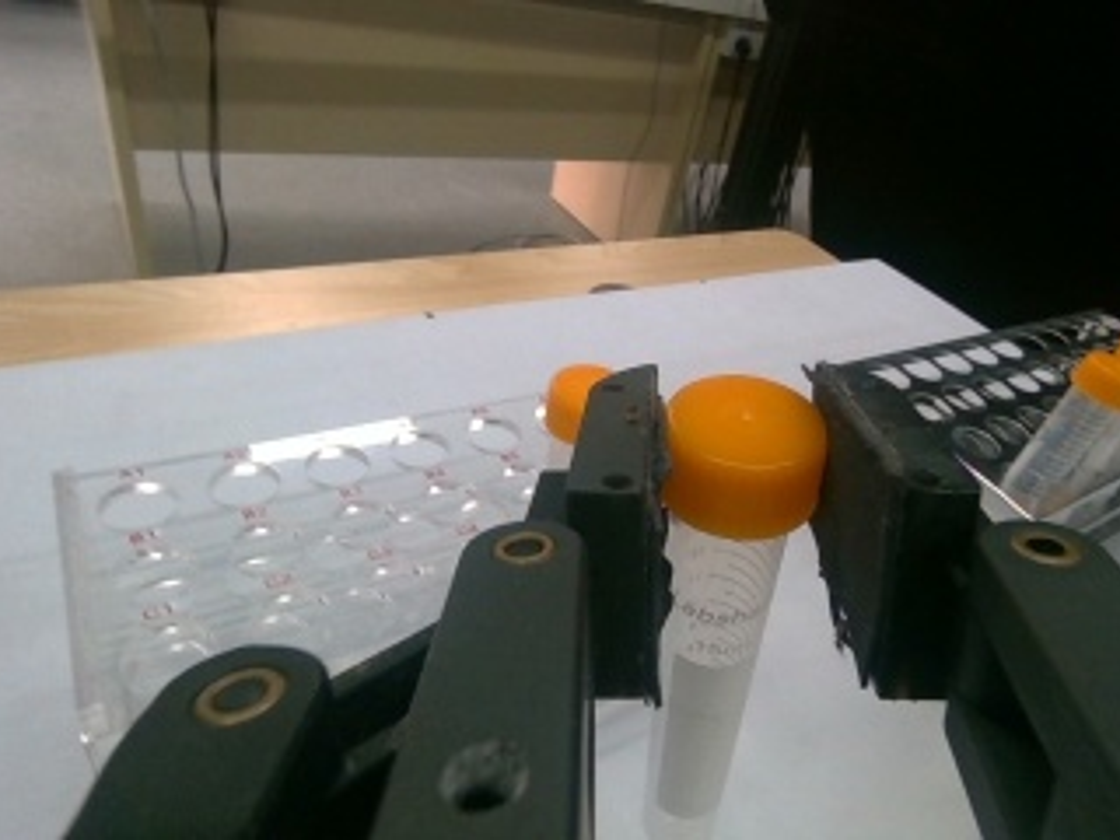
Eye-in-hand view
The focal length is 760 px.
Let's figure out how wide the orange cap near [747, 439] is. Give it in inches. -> Approximately 0.8 in.
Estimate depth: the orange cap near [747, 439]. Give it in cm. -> Approximately 10.0 cm.
